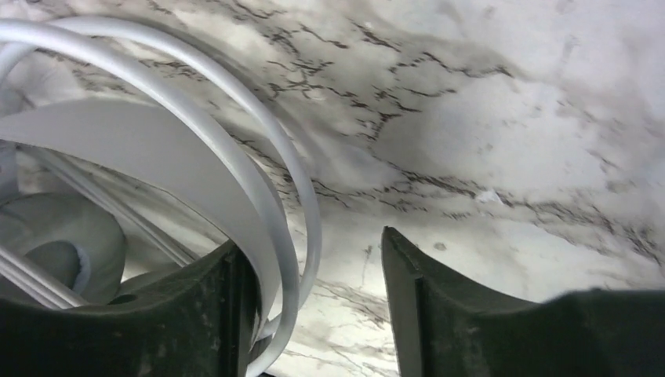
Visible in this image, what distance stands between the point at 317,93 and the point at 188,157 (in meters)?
0.050

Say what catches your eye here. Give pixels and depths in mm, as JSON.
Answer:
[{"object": "curved white headband", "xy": [235, 157], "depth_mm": 101}]

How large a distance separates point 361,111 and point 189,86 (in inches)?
2.73

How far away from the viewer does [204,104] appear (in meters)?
0.139

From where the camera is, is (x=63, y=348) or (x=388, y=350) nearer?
(x=63, y=348)

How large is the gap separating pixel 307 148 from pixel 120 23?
0.081 m

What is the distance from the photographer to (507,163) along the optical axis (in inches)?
4.95

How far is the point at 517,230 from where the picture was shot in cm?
14.7

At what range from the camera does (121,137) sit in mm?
106

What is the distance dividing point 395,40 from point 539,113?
5.3 centimetres

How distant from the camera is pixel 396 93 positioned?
4.62 inches

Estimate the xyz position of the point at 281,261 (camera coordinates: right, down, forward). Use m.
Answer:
(-0.018, 0.024, 0.114)

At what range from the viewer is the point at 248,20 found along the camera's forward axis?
0.112 m

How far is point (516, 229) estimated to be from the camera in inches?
5.76

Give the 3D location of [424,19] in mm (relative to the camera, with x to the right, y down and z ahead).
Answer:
(27, -51, 100)

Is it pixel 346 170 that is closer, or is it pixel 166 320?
pixel 166 320

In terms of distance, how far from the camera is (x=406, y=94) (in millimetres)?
117

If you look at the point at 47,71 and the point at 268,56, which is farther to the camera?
the point at 47,71
